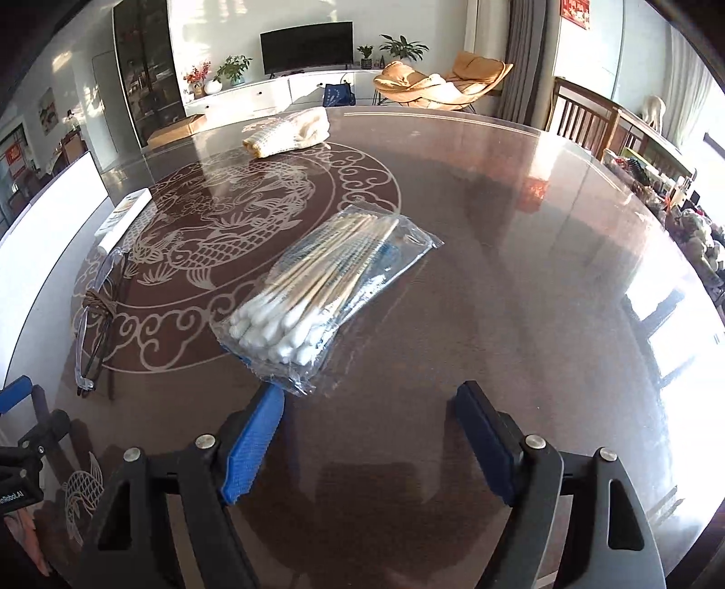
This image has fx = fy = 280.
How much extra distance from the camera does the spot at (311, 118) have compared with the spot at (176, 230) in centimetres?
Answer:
6.3 centimetres
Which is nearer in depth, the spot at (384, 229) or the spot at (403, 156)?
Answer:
The spot at (384, 229)
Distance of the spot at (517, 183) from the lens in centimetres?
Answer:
24.6 centimetres
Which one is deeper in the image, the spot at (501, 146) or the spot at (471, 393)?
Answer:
The spot at (501, 146)
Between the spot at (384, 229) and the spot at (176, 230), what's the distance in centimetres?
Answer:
18.7 centimetres
